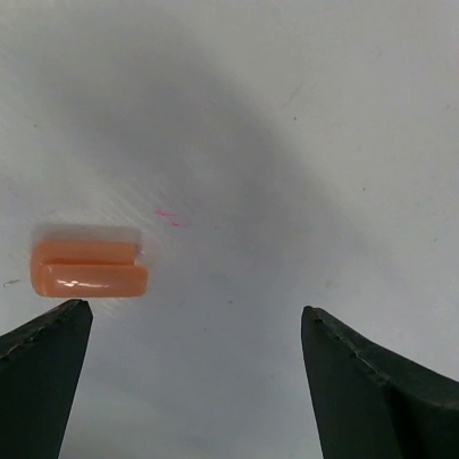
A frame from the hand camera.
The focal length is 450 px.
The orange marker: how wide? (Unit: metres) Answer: about 0.023 m
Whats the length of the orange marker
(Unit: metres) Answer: about 0.045 m
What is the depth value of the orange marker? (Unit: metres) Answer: about 0.174 m
